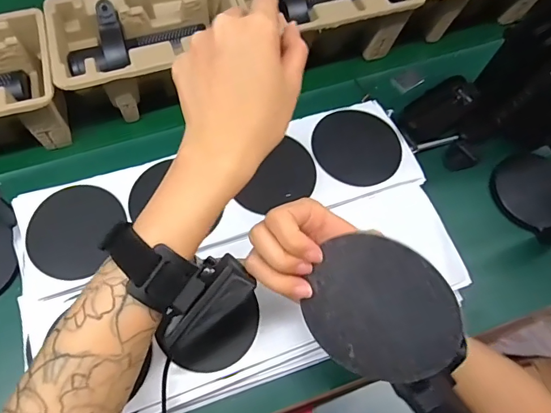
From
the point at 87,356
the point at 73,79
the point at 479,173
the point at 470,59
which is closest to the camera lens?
the point at 87,356

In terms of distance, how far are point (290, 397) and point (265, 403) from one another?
4.2 cm

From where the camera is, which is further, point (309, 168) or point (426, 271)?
point (309, 168)

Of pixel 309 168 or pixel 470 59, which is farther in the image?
pixel 470 59

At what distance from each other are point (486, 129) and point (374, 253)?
1.298ft

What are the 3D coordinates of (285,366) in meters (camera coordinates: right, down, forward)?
(0.007, 0.158, 0.433)

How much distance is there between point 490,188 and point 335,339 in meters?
0.350

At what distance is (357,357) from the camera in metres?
0.285

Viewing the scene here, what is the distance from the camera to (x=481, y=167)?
55.1 centimetres

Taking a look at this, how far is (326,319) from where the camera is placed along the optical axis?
0.288 m

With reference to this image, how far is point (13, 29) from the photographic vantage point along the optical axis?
0.465 metres

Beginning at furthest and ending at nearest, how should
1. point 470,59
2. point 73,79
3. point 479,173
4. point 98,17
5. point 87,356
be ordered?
1. point 470,59
2. point 479,173
3. point 98,17
4. point 73,79
5. point 87,356

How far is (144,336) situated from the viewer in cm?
25.4

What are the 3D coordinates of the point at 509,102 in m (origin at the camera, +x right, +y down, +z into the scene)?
(0.274, -0.125, 0.525)

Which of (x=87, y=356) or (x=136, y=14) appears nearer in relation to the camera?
(x=87, y=356)

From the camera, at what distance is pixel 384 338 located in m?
0.273

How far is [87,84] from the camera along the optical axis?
1.447 ft

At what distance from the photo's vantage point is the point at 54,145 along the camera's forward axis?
0.504m

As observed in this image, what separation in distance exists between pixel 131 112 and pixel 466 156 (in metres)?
0.425

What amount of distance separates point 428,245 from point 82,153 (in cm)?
42.6

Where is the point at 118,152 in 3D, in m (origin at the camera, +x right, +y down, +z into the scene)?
(-0.208, -0.071, 0.535)

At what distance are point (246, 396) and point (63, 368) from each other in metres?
0.536

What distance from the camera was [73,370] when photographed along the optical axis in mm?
235
